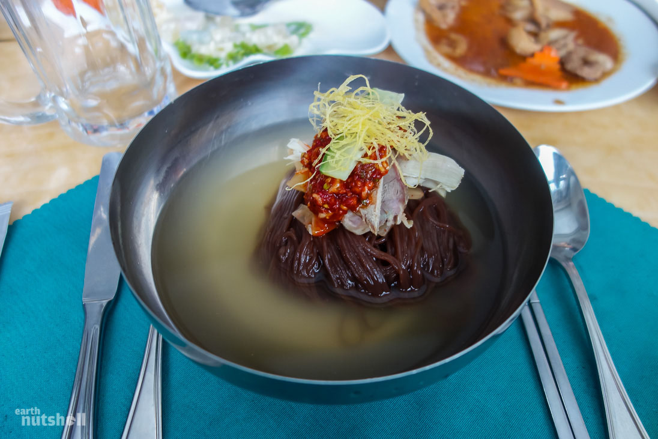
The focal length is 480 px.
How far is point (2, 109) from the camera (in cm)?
27.3
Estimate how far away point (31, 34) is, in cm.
25.9
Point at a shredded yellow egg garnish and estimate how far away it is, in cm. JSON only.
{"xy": [367, 125], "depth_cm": 20.5}
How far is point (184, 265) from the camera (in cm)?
21.5
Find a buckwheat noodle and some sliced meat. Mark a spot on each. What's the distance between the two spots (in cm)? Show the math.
Buckwheat noodle: pixel (364, 253), depth ≈ 22.2 cm
Sliced meat: pixel (382, 207), depth ≈ 21.6 cm
Gap in the image plane ≈ 2.2 cm
Depth gap = 22.2 − 21.6 = 0.6 cm
Straight-line distance = √(gap in the image plane² + depth gap²) = √(2.2² + 0.6²) = 2.3 cm
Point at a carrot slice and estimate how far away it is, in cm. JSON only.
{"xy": [540, 69], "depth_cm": 33.1}
